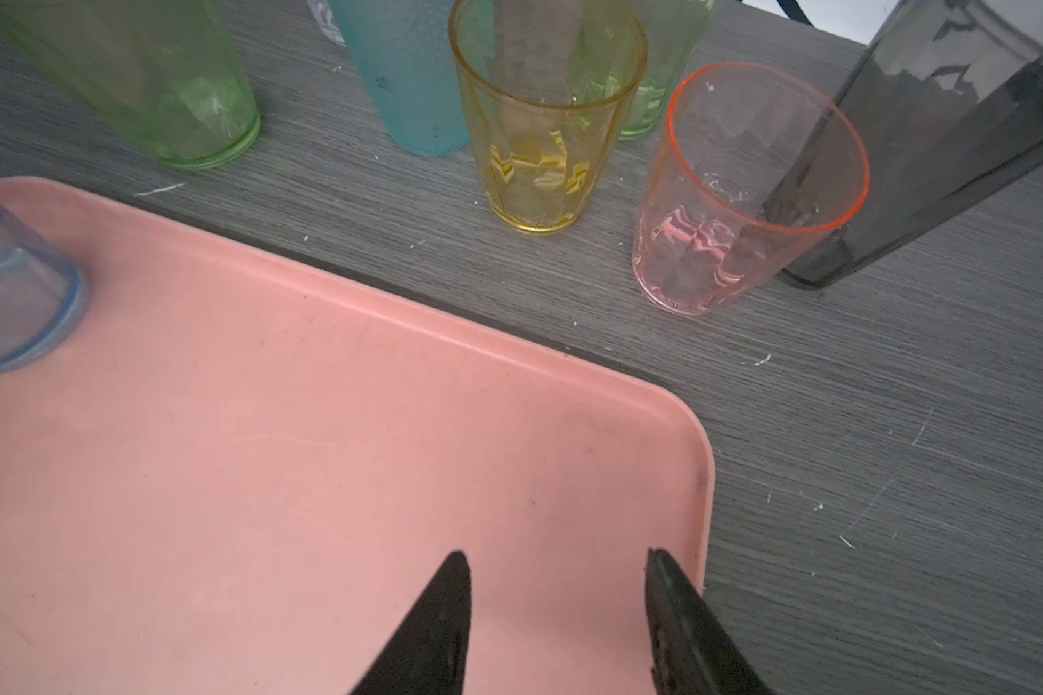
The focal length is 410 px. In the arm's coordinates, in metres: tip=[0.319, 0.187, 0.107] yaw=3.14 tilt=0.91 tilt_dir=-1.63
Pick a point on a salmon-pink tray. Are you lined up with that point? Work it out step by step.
Salmon-pink tray: at (272, 433)
Where the gripper would land if it went straight down: (543, 556)
Gap right in the image ≈ -0.121 m
Gap up in the image ≈ 0.048 m
Image right, in the arm's axes = (cos(yaw), sin(yaw)) = (cos(3.14), sin(3.14)) = (-1.000, 0.002)
Image up, in the arm's axes = (-sin(yaw), cos(yaw)) = (-0.002, -1.000)
Move = gap right × image right + gap up × image up = -0.121 × (-1.000, 0.002) + 0.048 × (-0.002, -1.000) = (0.121, -0.048) m
Goal = tip + move = (0.319, 0.187) + (0.121, -0.048) = (0.440, 0.139) m
Length of the move = √(0.121² + (-0.048)²) = 0.130 m
Lined up (within 0.02 m)? 0.130 ≥ 0.02, so no
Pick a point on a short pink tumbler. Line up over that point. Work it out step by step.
Short pink tumbler: at (748, 115)
Where the gripper would land if it went straight down: (543, 556)
Gap right in the image ≈ 0.091 m
Gap up in the image ≈ 0.174 m
Image right, in the arm's axes = (cos(yaw), sin(yaw)) = (cos(3.14), sin(3.14)) = (-1.000, 0.002)
Image up, in the arm's axes = (-sin(yaw), cos(yaw)) = (-0.002, -1.000)
Move = gap right × image right + gap up × image up = 0.091 × (-1.000, 0.002) + 0.174 × (-0.002, -1.000) = (-0.091, -0.174) m
Goal = tip + move = (0.319, 0.187) + (-0.091, -0.174) = (0.228, 0.013) m
Length of the move = √((-0.091)² + (-0.174)²) = 0.196 m
Lined up to begin with (within 0.02 m)? 0.196 ≥ 0.02, so no
